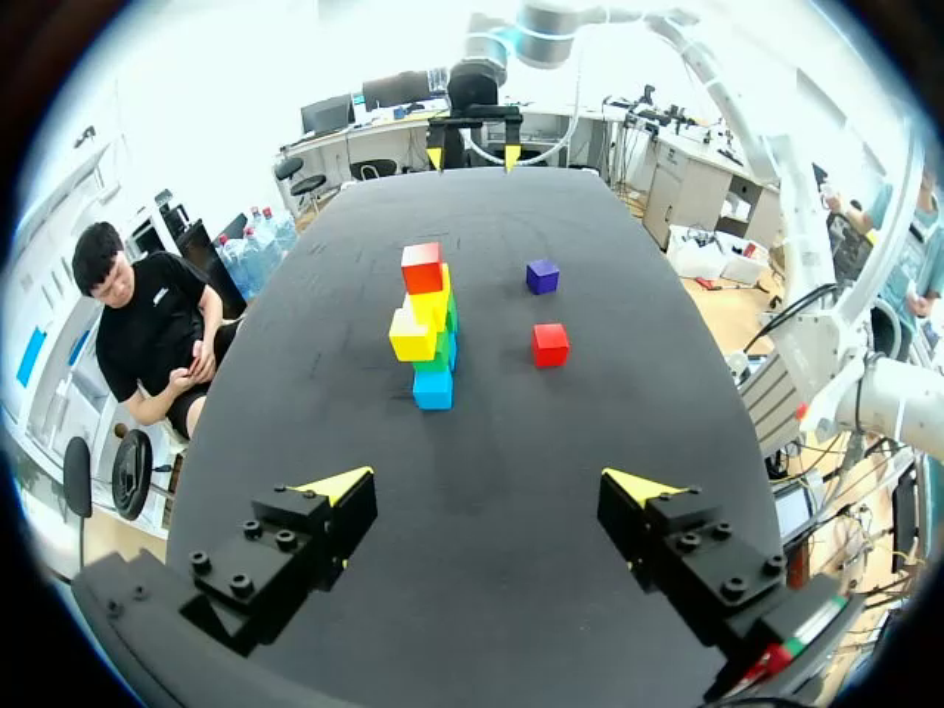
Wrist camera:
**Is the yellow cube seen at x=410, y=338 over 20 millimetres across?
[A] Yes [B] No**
[A]

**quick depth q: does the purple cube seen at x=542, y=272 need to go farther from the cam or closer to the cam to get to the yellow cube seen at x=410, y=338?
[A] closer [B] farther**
[A]

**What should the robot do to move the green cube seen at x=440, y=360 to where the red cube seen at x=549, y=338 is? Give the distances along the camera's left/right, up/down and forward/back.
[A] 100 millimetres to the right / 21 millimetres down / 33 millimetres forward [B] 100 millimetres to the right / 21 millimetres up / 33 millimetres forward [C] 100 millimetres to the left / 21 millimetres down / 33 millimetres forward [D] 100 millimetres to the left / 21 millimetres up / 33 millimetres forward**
[B]

